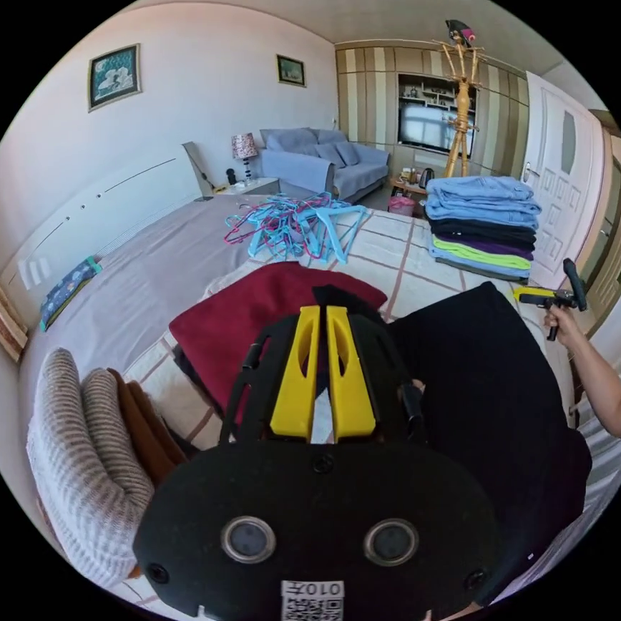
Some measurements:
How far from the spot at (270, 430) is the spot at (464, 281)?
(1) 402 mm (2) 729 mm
2
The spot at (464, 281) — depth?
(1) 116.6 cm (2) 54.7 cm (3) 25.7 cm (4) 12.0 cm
2
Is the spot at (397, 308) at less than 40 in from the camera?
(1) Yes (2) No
1
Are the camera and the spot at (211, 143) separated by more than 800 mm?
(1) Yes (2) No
1
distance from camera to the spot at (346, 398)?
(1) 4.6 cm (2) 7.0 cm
2
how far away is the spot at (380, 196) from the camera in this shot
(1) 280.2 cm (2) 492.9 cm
1
